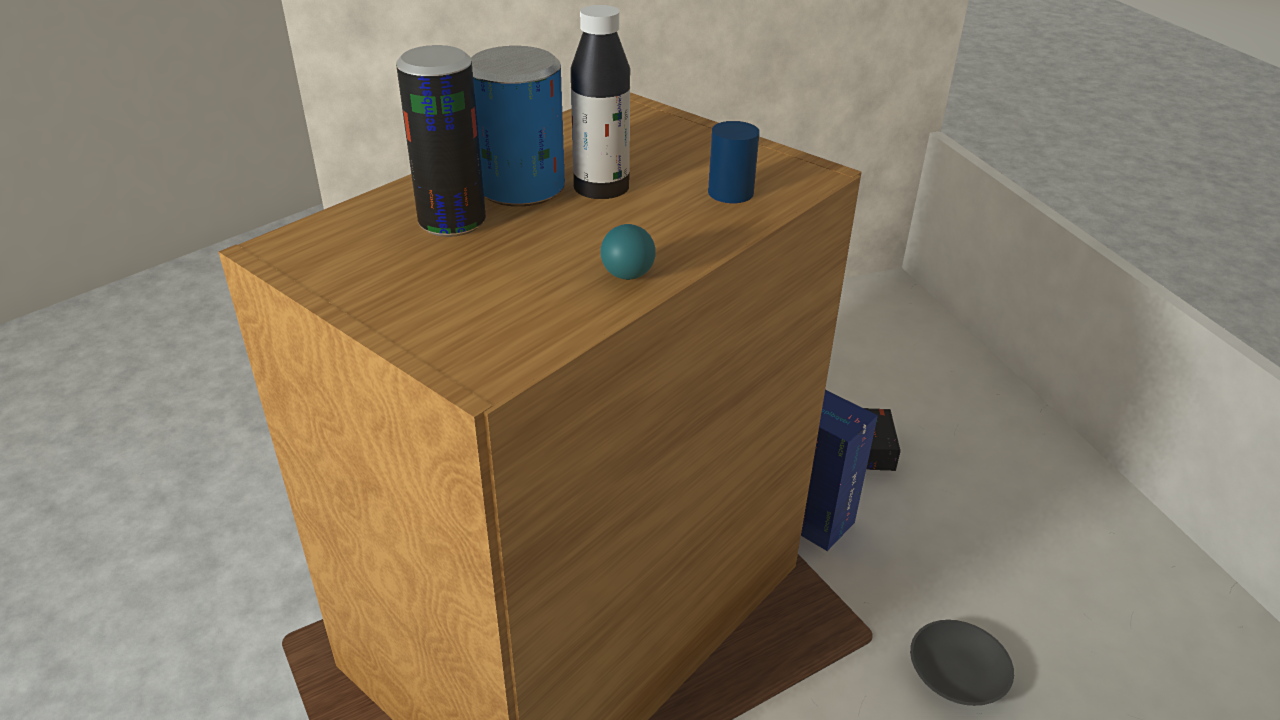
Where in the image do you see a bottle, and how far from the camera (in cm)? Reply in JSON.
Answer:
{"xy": [600, 106], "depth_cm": 75.1}

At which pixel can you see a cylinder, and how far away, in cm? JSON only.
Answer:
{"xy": [733, 161], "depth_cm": 77.5}

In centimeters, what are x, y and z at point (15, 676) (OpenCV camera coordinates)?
(-125.6, 63.7, 193.5)

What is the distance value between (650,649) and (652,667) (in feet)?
0.107

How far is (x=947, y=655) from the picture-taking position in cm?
104.8

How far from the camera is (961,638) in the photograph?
3.475 ft

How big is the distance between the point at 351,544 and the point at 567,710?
234mm

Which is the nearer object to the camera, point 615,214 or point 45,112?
point 615,214

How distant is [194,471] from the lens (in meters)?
2.415

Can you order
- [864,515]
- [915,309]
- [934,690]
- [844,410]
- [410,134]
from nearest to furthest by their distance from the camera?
[410,134] → [934,690] → [844,410] → [864,515] → [915,309]

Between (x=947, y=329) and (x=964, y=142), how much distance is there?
2824 mm

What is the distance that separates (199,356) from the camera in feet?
9.182

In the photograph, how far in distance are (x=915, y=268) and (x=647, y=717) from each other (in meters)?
0.985

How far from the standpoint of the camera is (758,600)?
1094 mm

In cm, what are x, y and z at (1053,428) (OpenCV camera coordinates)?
(58.6, 9.7, 136.2)

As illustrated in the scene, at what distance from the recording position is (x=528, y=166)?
763 mm

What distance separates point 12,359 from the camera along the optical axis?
2773mm

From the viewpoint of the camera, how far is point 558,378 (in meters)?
0.617

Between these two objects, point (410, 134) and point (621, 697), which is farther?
point (621, 697)
